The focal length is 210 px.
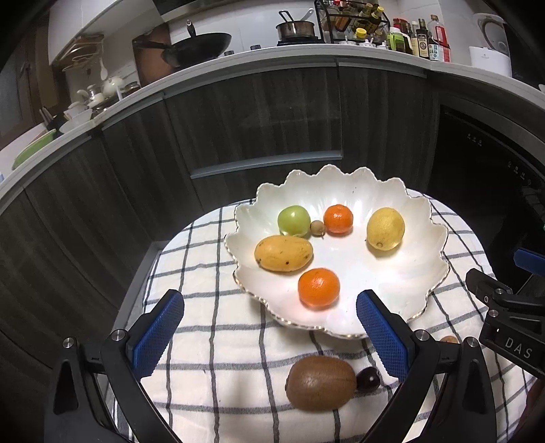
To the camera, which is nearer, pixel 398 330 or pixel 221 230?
pixel 398 330

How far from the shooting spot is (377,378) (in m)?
0.141

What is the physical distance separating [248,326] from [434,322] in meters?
0.232

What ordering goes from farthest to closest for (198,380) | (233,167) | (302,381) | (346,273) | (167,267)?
(233,167) > (167,267) > (346,273) > (198,380) > (302,381)

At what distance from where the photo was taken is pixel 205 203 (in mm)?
862

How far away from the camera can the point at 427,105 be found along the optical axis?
50.6cm

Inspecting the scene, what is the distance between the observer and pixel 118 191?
781 mm

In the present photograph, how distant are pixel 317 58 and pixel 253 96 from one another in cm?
24.6

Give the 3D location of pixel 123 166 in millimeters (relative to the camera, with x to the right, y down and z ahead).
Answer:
(-649, -285, 726)

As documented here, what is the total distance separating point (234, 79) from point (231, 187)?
1.369 feet

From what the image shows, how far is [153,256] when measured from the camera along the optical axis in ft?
3.397

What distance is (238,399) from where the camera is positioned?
6.41 inches

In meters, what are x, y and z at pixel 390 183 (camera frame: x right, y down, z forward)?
(0.196, -0.077, 0.294)

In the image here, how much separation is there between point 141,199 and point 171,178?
0.223 m

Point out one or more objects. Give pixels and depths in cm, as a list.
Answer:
- kiwi (321, 382): 13.4 cm
- dark cherry (368, 379): 14.3 cm
- checked cloth (211, 327): 23.4 cm
- scalloped plate (422, 218): 23.9 cm

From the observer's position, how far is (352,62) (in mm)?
465

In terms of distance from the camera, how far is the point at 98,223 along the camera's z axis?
25.95 inches

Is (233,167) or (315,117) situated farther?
(233,167)
